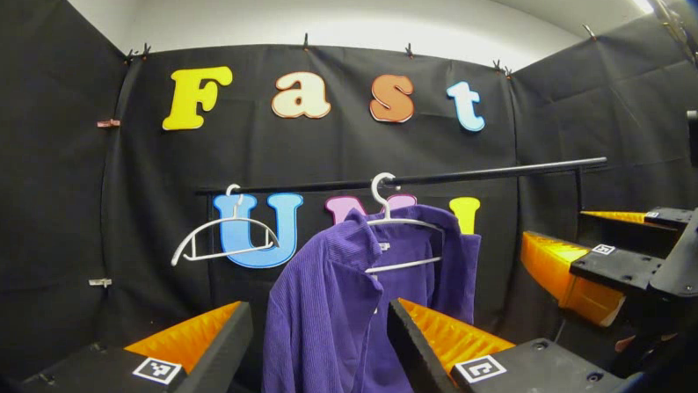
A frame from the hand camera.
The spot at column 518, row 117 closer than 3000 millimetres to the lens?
yes

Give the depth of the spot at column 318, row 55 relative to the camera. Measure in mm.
The spot at column 318, row 55 sits 1057 millimetres from the camera.

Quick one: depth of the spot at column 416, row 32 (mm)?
The depth of the spot at column 416, row 32 is 1424 millimetres.

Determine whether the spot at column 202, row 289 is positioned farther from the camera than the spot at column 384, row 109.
no

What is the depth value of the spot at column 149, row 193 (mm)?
The z-distance from the camera to the spot at column 149, row 193 is 869 millimetres.

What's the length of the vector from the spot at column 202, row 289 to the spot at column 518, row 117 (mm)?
The real-world distance between the spot at column 202, row 289 and the spot at column 518, row 117 is approximately 1614 millimetres.

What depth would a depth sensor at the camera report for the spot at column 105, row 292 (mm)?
From the viewpoint of this photo, the spot at column 105, row 292 is 715 millimetres away.

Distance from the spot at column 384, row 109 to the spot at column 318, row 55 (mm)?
Measured point to point, the spot at column 318, row 55 and the spot at column 384, row 109 are 396 millimetres apart.

